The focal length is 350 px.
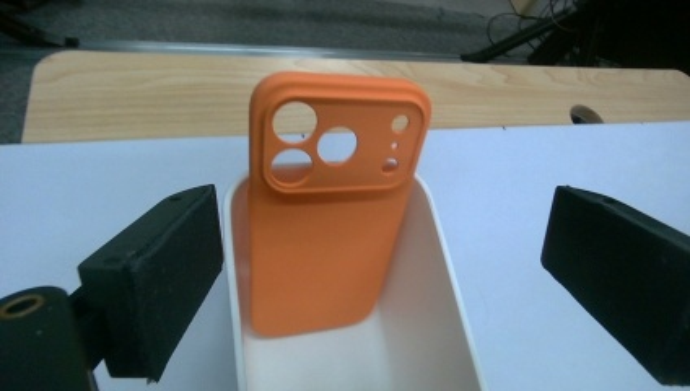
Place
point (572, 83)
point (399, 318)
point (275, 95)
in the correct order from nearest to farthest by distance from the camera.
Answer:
point (275, 95) < point (399, 318) < point (572, 83)

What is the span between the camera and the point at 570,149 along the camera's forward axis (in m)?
0.360

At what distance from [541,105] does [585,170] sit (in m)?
0.101

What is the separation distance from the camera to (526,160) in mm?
338

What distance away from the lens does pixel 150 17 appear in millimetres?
1185

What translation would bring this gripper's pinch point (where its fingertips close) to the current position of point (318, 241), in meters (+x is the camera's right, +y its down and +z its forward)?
(-0.023, 0.021, 0.063)

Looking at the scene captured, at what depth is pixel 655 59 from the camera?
116.5 cm

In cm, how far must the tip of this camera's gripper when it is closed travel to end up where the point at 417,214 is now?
7.6

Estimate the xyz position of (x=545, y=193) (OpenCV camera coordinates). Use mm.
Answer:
(187, -2, 327)

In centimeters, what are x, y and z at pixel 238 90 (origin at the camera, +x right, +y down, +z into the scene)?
(-9.6, -9.5, 31.7)

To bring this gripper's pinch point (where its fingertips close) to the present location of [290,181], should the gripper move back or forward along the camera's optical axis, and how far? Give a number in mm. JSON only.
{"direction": "forward", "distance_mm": 39}

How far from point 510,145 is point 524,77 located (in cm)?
14.3

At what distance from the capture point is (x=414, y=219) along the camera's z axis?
0.607ft

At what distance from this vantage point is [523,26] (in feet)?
5.416

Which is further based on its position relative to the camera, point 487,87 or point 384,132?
point 487,87

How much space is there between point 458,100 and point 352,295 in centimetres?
26.6

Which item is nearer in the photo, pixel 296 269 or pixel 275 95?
pixel 275 95

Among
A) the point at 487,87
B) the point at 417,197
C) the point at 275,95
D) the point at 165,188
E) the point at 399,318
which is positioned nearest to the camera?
the point at 275,95

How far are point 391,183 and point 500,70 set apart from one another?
13.34 inches

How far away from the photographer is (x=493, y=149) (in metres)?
0.334

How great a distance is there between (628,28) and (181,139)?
154.6 cm

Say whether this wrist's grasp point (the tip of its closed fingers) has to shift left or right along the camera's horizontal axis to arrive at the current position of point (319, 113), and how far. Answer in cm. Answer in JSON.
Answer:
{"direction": "left", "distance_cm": 1.9}

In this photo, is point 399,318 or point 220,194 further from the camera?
point 220,194

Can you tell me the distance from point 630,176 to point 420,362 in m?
0.332

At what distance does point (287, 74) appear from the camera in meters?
0.129

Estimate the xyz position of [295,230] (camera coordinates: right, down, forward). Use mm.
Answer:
(-23, 16, 167)

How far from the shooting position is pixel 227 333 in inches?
8.63
